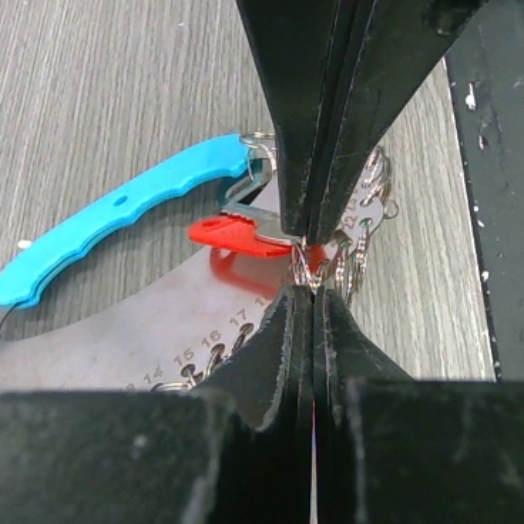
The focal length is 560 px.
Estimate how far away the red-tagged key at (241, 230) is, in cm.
17.1
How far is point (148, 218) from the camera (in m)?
0.239
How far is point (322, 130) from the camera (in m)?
0.114
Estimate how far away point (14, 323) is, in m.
0.218
